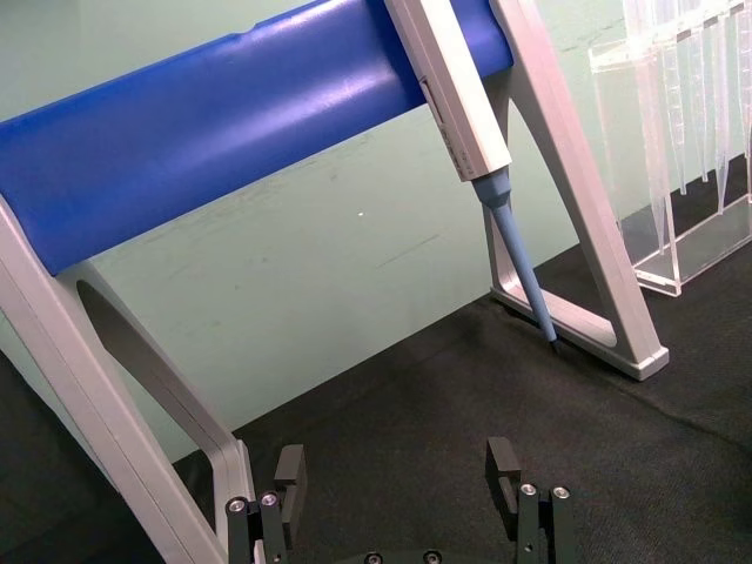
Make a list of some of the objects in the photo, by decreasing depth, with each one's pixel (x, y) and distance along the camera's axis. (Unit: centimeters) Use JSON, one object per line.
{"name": "clear plastic pipette", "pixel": [698, 91], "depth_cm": 36.6}
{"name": "clear plastic pipette", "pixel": [719, 42], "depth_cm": 34.7}
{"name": "clear acrylic rack", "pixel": [675, 95], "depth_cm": 33.2}
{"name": "clear plastic pipette", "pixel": [662, 190], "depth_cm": 32.3}
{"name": "clear plastic pipette", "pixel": [666, 48], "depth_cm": 30.0}
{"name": "white pipette", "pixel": [430, 33], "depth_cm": 21.5}

